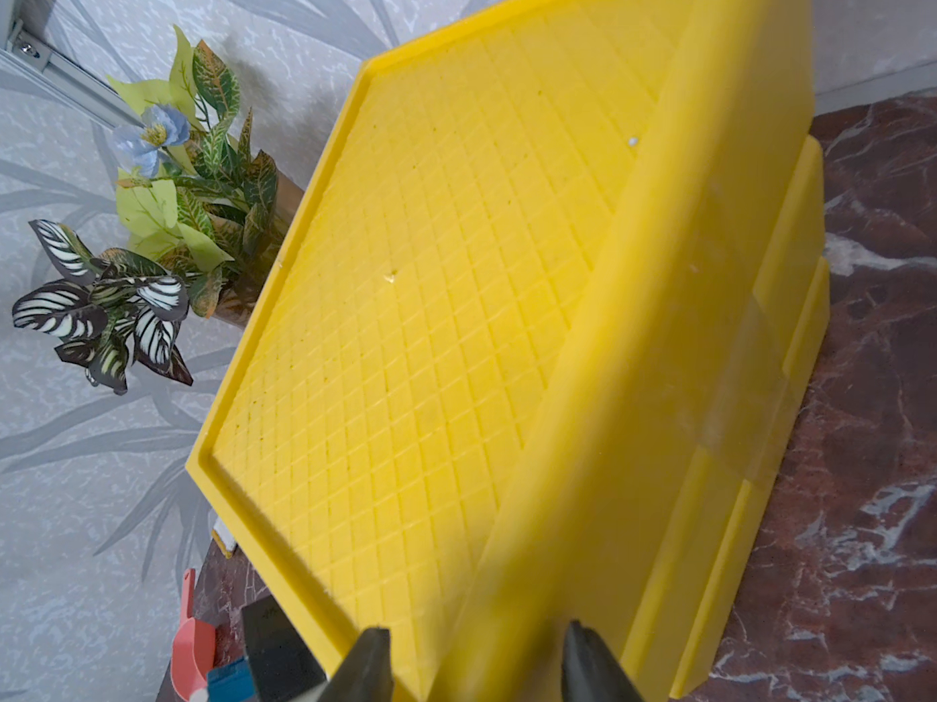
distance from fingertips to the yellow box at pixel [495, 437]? approximately 4.3 centimeters
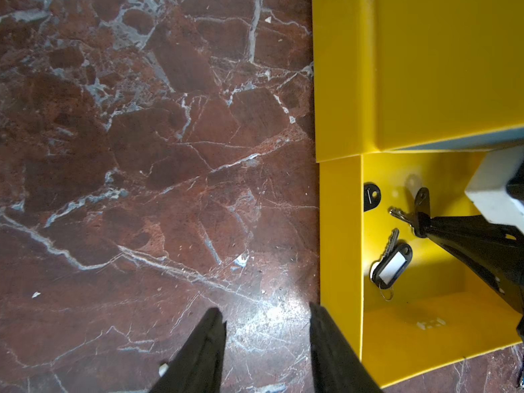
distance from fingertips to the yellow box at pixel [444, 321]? approximately 20.1 centimeters
